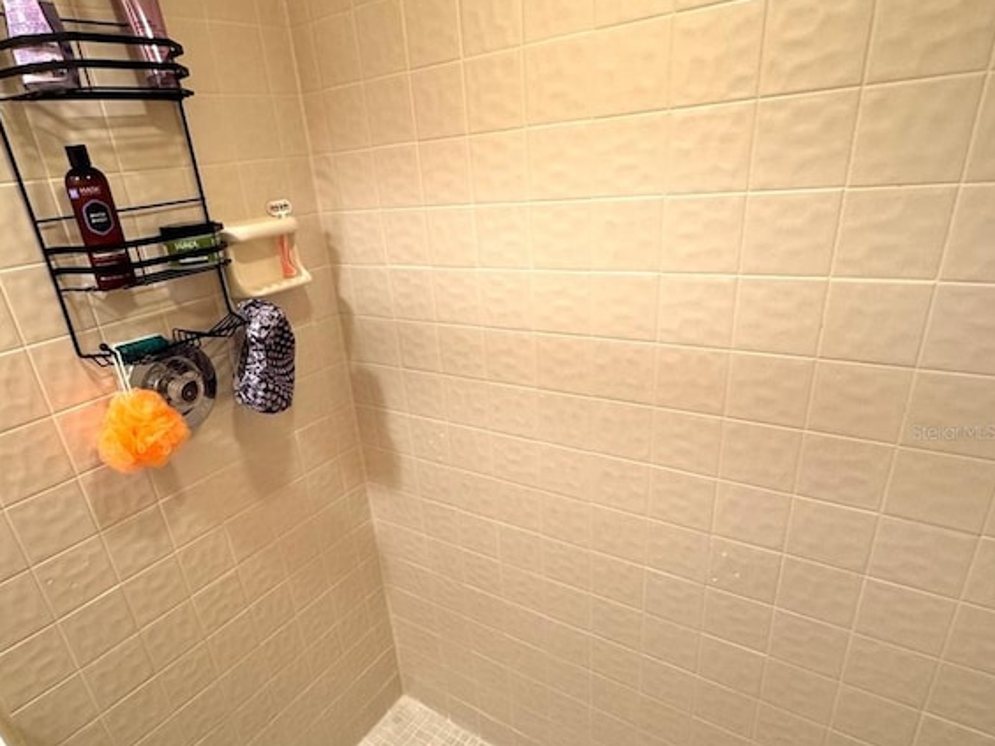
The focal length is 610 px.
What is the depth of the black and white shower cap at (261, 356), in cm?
113.2
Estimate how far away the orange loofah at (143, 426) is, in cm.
96.9
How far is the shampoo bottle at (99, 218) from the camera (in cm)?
89.9
